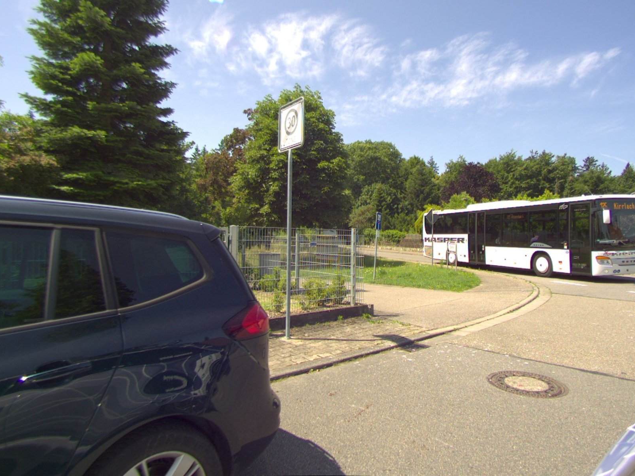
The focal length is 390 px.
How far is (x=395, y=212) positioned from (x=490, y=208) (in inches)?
1888

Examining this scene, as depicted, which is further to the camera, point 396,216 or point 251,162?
point 396,216

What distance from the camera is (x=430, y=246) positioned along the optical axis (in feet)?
79.9

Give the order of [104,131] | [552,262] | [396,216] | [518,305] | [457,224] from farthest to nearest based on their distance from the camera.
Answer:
[396,216] → [457,224] → [552,262] → [104,131] → [518,305]

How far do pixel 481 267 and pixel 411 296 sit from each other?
33.4 ft

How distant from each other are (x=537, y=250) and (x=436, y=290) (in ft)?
23.7

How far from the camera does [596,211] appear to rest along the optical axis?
534 inches

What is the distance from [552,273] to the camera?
15613 millimetres

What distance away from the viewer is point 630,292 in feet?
35.1

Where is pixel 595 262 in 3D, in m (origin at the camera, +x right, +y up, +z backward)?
(9.75, -0.82, -13.63)

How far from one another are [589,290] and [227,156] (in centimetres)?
2507

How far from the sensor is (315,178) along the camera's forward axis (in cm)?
2054

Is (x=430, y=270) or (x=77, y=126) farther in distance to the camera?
(x=430, y=270)

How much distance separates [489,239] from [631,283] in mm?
6658

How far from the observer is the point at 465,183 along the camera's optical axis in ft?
195

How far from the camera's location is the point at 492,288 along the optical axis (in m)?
11.6

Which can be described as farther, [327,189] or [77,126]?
[327,189]

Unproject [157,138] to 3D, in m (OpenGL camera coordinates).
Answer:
(-4.72, 2.84, -11.73)

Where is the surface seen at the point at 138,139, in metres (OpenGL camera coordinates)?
(-5.55, 2.94, -12.30)

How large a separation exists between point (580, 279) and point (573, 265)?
0.51m

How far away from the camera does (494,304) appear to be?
28.7 feet

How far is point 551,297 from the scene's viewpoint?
985 cm

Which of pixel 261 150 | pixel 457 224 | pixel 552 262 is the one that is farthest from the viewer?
pixel 457 224
